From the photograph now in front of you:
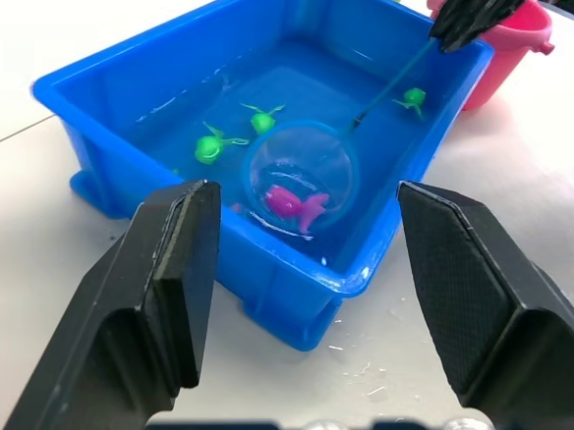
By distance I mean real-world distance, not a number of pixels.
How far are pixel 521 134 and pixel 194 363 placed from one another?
0.43 metres

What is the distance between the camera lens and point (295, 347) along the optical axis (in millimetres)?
207

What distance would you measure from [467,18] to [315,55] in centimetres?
18.8

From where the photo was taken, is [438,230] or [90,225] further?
[90,225]

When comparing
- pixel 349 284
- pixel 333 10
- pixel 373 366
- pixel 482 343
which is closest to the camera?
pixel 482 343

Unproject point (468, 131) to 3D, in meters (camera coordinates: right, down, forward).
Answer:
(0.179, -0.083, 0.380)

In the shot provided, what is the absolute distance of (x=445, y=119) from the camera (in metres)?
0.24

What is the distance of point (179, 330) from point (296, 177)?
0.20m

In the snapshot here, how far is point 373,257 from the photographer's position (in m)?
0.17

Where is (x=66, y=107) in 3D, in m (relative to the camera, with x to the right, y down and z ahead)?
(-0.104, -0.051, 0.178)

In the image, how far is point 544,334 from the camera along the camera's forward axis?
2.17 inches

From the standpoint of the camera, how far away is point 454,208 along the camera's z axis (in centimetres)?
7.2

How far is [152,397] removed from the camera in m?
0.06

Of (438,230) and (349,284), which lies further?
(349,284)

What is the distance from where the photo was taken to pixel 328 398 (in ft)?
0.68

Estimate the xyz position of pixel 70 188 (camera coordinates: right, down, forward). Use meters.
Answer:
(-0.142, -0.018, 0.250)

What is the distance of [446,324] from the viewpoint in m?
0.07

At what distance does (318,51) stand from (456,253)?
34.6 cm

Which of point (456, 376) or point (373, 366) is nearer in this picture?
point (456, 376)

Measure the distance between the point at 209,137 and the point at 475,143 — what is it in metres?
0.26

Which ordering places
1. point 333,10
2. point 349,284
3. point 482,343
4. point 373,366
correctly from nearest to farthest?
point 482,343, point 349,284, point 373,366, point 333,10

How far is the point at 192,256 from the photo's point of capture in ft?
0.21

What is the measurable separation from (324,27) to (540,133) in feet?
0.84
